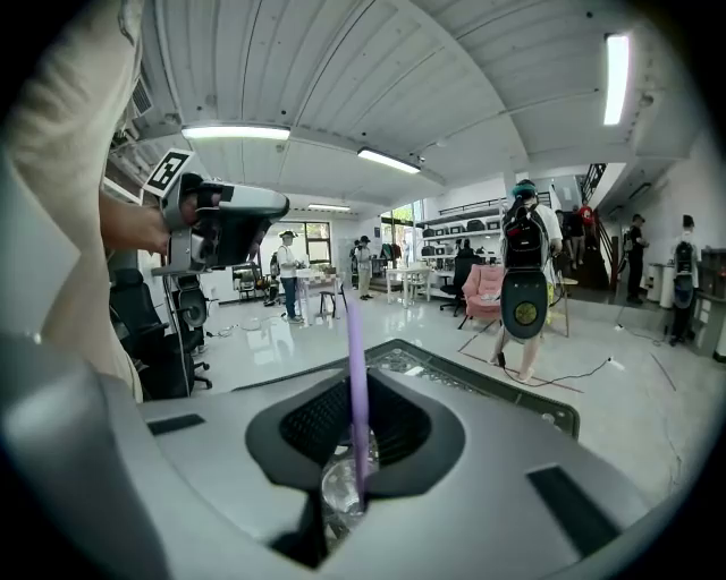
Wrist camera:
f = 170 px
Is the spot at (359, 233) in front of the spot at (360, 181), as seen from the camera? Answer yes or no.
Answer: no
Depth reading at the spot at (330, 170)? A rough figure will do.
Answer: Estimated at 3.0 m.
Tell me the distance from the viewpoint to the spot at (450, 249). A rough figure will do.
Answer: Maybe 3.4 m.
Looking at this photo, what's the depth of the spot at (217, 342)? A rough figure will do.
Answer: The depth is 2.1 m.
Less than 0.3 m between the lens and the spot at (219, 224)? Answer yes or no.
Answer: yes
what is distance of the spot at (344, 178) to the camera
A rough figure will do.
Answer: About 3.4 m.
